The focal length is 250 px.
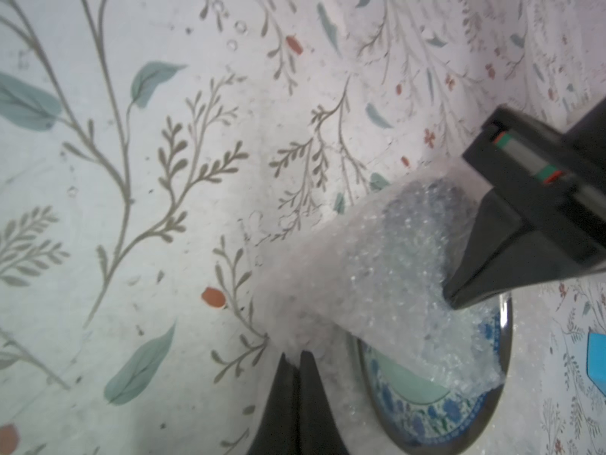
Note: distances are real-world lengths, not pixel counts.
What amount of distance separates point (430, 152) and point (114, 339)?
0.22m

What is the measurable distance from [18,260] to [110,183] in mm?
35

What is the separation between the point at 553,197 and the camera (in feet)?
0.38

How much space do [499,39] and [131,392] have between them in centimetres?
41.3

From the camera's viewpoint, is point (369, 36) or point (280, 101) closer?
point (280, 101)

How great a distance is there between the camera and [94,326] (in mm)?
90

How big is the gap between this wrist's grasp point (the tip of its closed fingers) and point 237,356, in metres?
0.03

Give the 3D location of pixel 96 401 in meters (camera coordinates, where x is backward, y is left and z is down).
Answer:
(-0.089, 0.073, 0.057)

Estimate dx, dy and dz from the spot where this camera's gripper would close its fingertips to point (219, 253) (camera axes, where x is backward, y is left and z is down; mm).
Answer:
(-17, 36, -38)

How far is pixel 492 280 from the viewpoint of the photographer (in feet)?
0.47

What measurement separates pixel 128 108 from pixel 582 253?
19.5cm

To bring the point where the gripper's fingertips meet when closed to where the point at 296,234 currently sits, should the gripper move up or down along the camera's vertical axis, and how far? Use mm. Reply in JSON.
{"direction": "up", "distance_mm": 46}

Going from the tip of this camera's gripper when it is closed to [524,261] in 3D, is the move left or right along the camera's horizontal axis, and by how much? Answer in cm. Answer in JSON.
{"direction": "right", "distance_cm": 11.0}

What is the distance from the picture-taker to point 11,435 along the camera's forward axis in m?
0.08

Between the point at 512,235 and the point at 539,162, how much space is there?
0.03m

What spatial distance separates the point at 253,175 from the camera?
12.4 centimetres

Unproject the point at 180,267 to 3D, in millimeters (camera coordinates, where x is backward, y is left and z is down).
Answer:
(-105, 51, 16)

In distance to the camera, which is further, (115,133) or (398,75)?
(398,75)

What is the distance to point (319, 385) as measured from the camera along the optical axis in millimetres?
77

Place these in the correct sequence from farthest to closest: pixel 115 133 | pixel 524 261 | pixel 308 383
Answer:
pixel 524 261
pixel 115 133
pixel 308 383

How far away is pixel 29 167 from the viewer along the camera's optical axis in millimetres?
84

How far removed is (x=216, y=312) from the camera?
111 mm

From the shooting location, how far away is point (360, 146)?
0.530ft

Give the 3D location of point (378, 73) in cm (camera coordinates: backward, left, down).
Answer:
(-17.6, -5.2, -10.0)

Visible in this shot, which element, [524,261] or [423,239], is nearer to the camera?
[524,261]

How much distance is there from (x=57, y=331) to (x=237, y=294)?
62mm

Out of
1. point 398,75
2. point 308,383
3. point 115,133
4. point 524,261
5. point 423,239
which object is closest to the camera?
point 308,383
